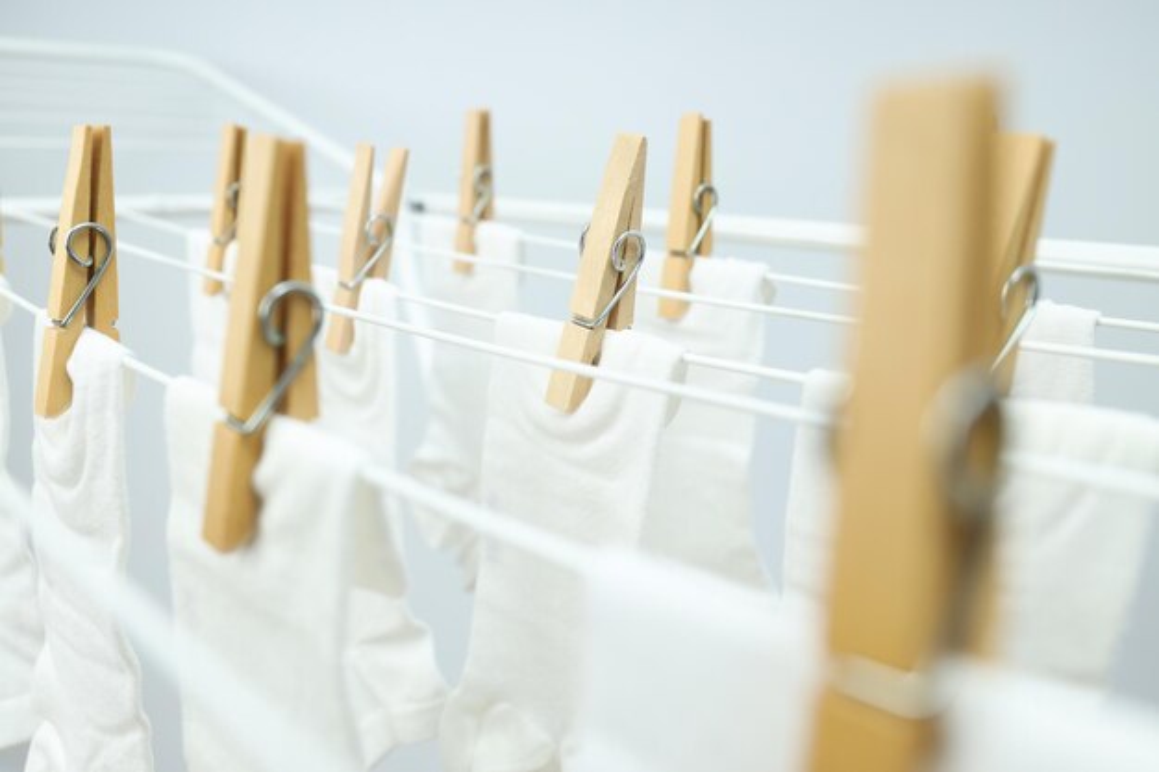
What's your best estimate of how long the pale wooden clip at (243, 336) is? It's 6.9cm long.
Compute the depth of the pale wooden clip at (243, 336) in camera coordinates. The camera is 27.8cm from the pale wooden clip at (243, 336).
